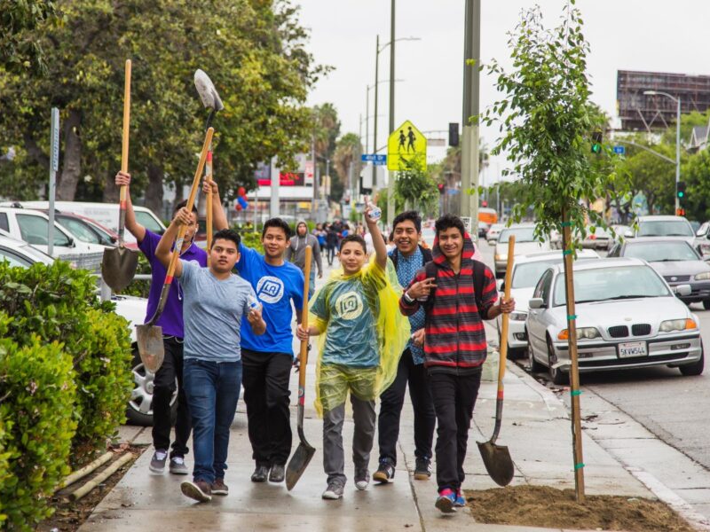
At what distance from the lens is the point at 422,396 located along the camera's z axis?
7793mm

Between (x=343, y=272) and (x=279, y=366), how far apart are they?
0.73 metres

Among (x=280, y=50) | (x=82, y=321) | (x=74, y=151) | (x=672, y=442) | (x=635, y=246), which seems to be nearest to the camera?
(x=82, y=321)

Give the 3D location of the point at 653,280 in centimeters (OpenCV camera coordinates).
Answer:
(380, 19, 1479)

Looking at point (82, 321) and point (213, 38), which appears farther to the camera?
point (213, 38)

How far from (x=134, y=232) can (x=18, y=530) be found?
264 cm

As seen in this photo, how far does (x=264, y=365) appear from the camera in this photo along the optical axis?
740 cm

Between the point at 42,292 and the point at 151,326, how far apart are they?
1.02 meters

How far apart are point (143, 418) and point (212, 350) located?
2840 millimetres

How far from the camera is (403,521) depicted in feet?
21.4

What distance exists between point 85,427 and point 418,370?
2297 mm

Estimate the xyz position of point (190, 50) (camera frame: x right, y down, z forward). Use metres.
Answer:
(-4.09, -5.34, 28.54)

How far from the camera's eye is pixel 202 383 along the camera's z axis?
22.5ft

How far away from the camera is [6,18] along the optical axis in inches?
372

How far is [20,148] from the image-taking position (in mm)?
30391

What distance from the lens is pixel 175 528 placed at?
612 cm

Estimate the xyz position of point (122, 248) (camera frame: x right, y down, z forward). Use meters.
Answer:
(-1.48, -0.11, 7.31)

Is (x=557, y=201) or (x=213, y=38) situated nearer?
(x=557, y=201)

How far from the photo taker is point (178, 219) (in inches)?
275

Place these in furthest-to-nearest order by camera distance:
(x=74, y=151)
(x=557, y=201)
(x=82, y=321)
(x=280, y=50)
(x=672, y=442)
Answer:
(x=280, y=50) > (x=74, y=151) > (x=672, y=442) > (x=557, y=201) > (x=82, y=321)

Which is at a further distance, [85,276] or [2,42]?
[2,42]

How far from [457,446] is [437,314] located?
83 cm

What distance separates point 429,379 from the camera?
7.04 m
